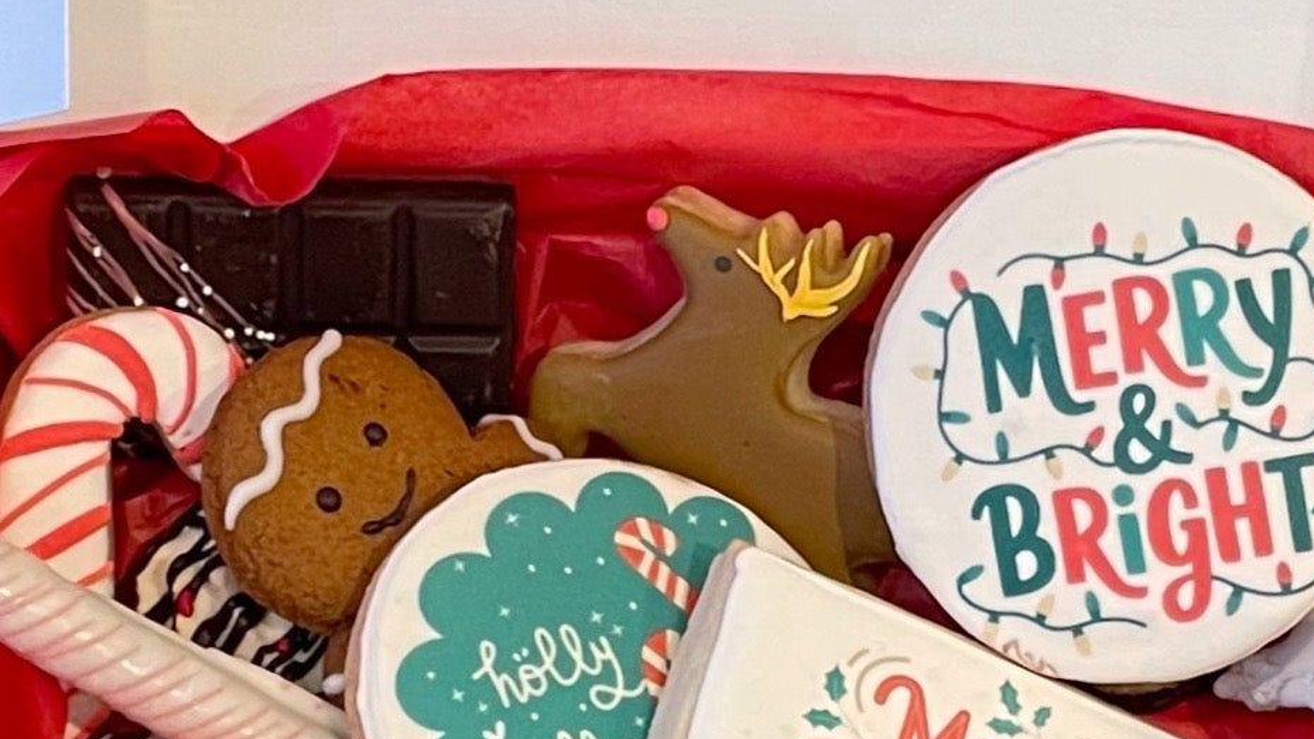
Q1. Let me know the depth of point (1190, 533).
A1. The depth is 675 millimeters.

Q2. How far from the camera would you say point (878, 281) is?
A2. Roughly 700 millimeters.

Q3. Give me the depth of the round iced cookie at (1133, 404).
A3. I'd estimate 678 millimeters.

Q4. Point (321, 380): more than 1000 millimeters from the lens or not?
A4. No.

